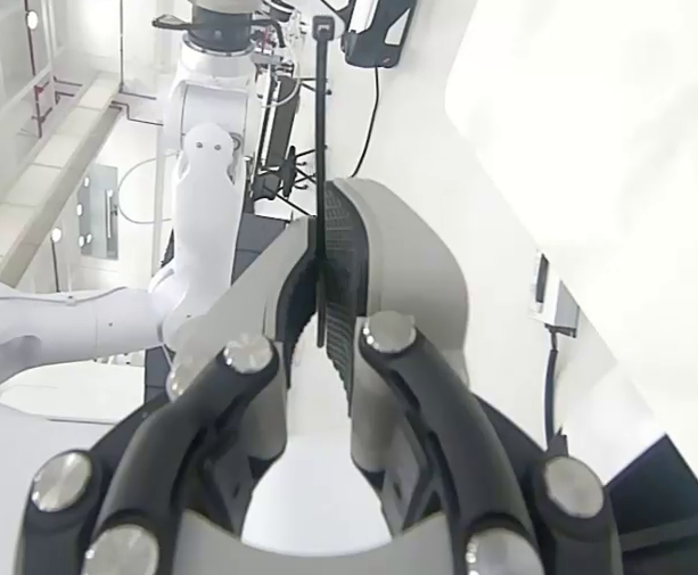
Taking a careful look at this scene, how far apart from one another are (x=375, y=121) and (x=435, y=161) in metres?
1.064

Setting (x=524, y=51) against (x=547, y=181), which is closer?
(x=547, y=181)

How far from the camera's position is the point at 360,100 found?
11.662 feet

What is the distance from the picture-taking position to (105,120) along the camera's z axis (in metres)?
6.673

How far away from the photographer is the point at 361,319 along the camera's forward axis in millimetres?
94

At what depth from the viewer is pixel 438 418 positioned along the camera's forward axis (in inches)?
3.15

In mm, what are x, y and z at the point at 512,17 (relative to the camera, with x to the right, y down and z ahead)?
(189, -316, 555)

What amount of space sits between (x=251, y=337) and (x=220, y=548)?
1.26 inches

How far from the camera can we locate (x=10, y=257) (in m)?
5.898

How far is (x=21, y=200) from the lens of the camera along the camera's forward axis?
620.0 centimetres

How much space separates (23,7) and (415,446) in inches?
323.38

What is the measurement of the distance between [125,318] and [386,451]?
2.023 feet

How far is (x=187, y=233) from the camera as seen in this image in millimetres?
582

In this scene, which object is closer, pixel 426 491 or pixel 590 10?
pixel 426 491

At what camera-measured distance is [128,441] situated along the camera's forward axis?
0.273ft

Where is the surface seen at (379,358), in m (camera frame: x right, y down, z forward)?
(0.005, 0.011, 0.088)
